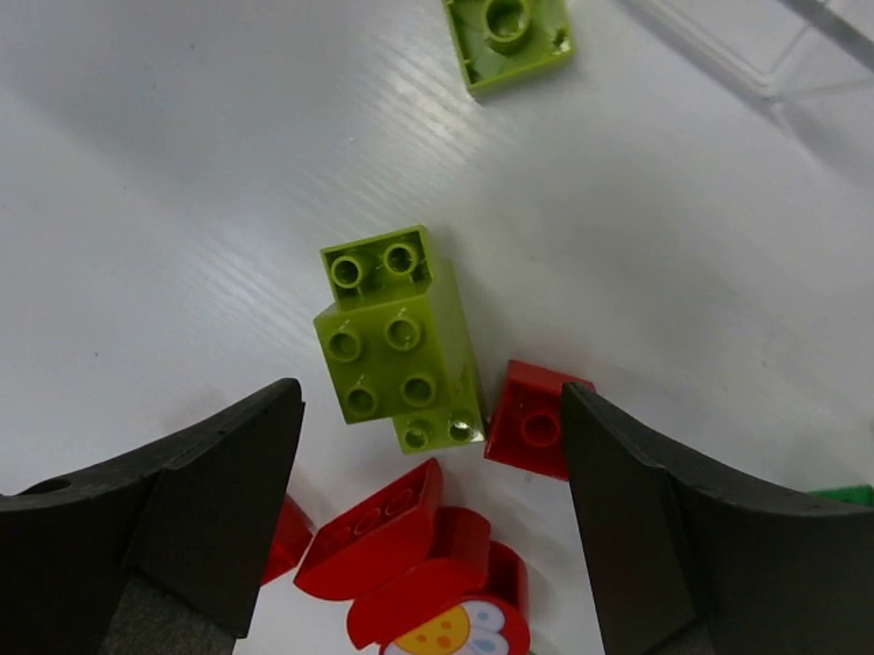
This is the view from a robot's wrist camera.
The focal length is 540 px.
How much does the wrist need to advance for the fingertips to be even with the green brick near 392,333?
approximately 0.6 centimeters

